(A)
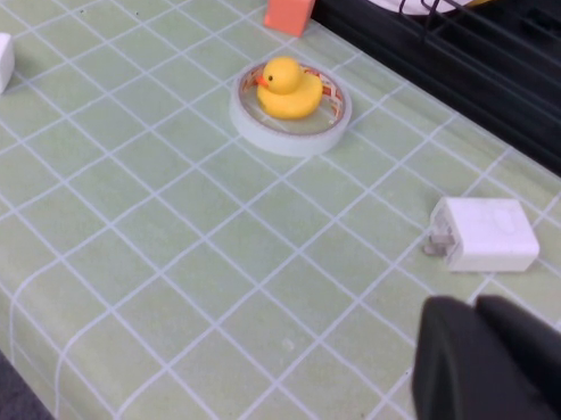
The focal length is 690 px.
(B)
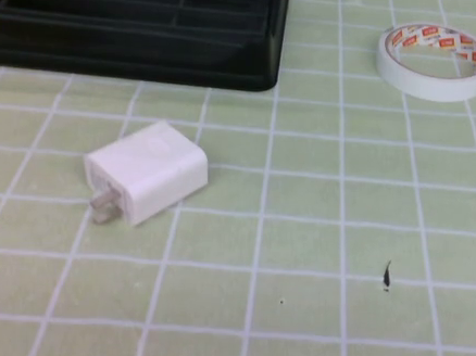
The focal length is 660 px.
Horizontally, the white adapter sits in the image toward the left.
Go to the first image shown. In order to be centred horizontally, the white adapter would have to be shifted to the left.
